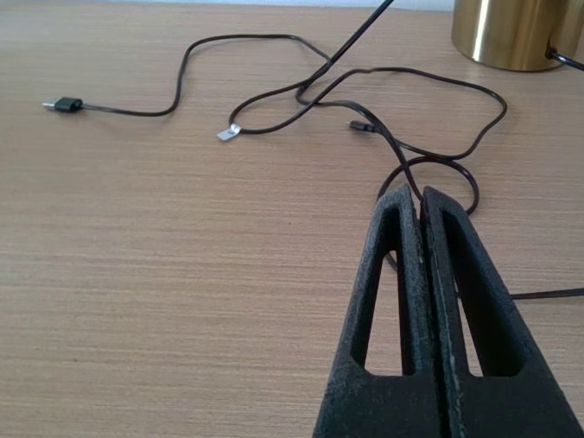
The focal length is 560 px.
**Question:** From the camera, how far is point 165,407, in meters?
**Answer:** 0.298 m.

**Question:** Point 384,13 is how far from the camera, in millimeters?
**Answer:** 574 mm.

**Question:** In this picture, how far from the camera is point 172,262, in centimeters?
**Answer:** 36.6 cm.

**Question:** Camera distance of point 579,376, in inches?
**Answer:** 11.3 in.

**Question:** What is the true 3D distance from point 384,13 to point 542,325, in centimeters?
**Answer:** 38.3 cm.

